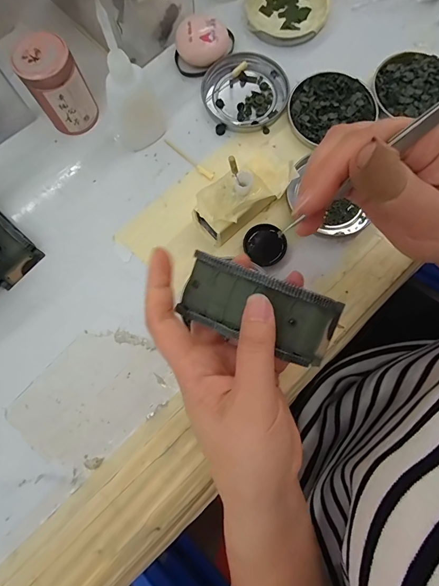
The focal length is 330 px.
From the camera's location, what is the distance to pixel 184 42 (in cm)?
30.0

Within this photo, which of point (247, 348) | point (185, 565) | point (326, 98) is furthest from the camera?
point (185, 565)

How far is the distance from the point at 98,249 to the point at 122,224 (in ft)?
0.098

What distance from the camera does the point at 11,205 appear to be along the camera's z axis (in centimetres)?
29.2

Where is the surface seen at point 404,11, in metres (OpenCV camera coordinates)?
(0.181, -0.275, 0.318)

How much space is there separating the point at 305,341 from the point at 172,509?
0.163 metres

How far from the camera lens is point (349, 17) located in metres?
0.331

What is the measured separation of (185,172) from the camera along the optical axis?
11.63 inches

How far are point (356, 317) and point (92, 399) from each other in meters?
0.223

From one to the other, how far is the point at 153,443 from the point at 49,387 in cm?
9.5

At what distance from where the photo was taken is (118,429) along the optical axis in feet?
0.843

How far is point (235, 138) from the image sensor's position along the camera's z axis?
0.987 feet

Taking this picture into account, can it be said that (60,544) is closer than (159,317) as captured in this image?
No

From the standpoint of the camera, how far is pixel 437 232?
0.170 m

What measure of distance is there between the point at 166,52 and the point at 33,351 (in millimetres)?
303

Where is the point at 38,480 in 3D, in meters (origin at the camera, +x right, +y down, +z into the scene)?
(-0.138, 0.144, 0.251)

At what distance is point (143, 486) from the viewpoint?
9.56 inches

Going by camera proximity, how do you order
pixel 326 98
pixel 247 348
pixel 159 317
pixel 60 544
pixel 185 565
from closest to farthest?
pixel 247 348
pixel 159 317
pixel 60 544
pixel 326 98
pixel 185 565

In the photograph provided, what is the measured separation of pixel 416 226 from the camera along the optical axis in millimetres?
170

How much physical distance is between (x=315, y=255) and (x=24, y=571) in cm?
32.5

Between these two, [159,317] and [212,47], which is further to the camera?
[212,47]

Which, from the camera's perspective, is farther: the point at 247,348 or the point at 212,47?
the point at 212,47

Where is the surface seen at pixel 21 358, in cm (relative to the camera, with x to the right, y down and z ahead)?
(-16.3, 5.4, 27.0)
